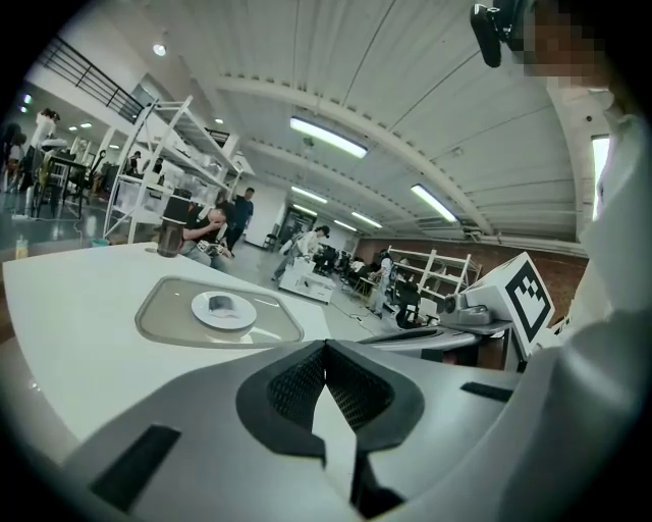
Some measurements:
Q1. Please tell me the depth of the point at column 294, row 318 as seen from the camera. No need to be exact.
A1. About 0.4 m.

Q2. From the camera's point of view, is the point at column 266, row 204 more than 3 m away? (yes/no)
A2. Yes.

Q3. Estimate the distance between the camera and the point at column 199, row 257. No need to be exact.
A3. About 1.1 m.

Q4. depth from camera for the point at column 328, row 242
No need to be exact.
A4. About 5.2 m.

